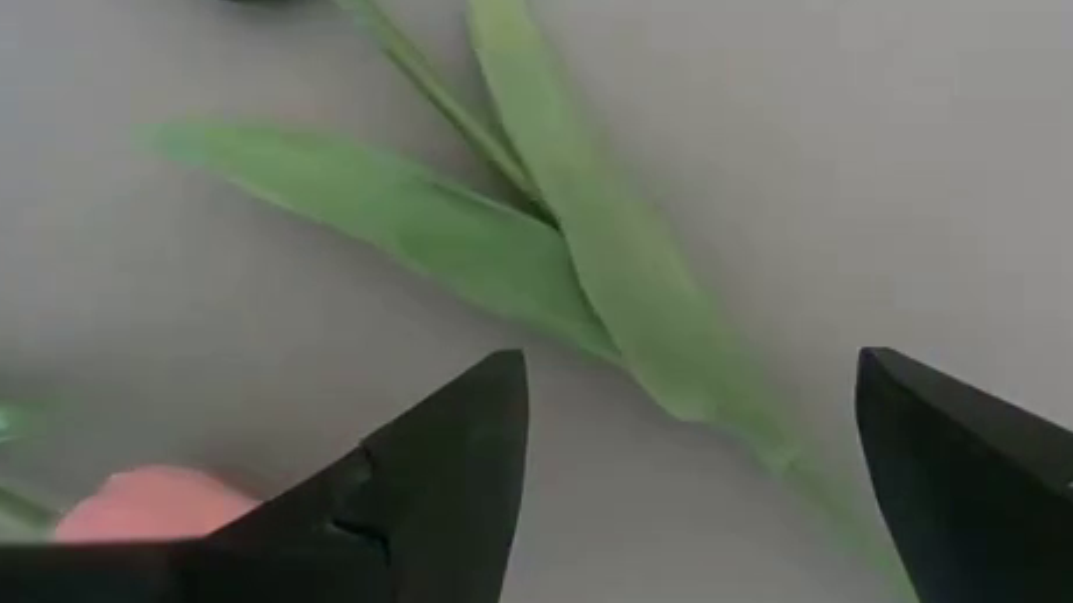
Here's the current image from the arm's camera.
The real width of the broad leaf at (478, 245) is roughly 1.5 cm.
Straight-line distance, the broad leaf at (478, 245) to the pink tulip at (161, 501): 5.9 cm.
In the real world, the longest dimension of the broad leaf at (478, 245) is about 7.1 cm.
